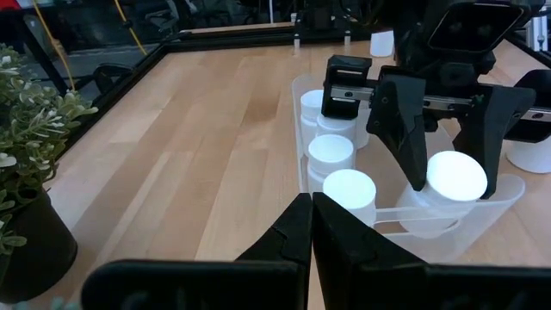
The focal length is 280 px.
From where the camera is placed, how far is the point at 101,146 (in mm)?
390

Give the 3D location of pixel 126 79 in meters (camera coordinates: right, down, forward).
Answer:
(-0.287, -0.148, 0.523)

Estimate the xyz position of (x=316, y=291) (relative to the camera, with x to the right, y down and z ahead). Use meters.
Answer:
(0.029, 0.102, 0.212)

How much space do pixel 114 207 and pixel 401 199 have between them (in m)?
0.284

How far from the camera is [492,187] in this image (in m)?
0.171

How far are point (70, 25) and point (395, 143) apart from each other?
157.19 inches

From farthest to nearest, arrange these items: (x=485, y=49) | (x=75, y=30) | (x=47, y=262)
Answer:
(x=75, y=30), (x=47, y=262), (x=485, y=49)

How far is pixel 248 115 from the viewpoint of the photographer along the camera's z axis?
1.356 feet

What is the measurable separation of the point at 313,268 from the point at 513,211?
19.0 centimetres

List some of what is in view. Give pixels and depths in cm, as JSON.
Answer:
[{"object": "basket", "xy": [495, 207], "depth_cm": 17.7}]

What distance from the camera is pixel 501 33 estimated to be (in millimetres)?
184

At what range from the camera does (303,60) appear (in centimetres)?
55.1

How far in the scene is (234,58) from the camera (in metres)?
0.593

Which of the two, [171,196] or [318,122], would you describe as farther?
[171,196]

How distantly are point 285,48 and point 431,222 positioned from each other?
51.8 cm

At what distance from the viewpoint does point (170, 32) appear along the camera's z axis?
2.866 metres

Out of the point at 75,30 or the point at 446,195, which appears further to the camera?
the point at 75,30

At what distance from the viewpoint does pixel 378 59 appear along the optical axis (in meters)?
0.521
